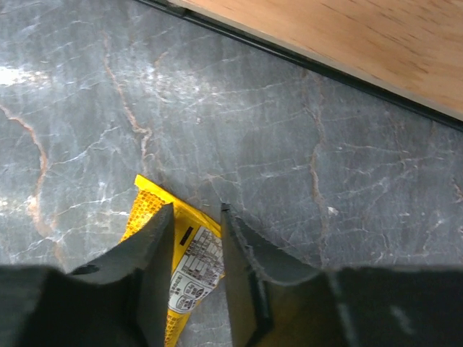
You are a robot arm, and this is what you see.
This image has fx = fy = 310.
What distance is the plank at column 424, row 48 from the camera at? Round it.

approximately 5 in

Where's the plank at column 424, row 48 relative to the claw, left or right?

right

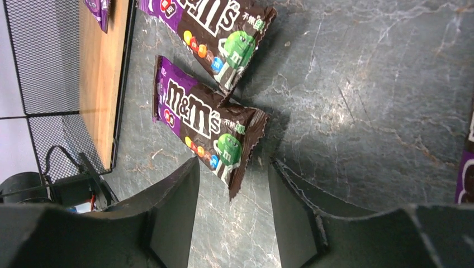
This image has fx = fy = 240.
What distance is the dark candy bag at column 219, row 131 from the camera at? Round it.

approximately 6 in

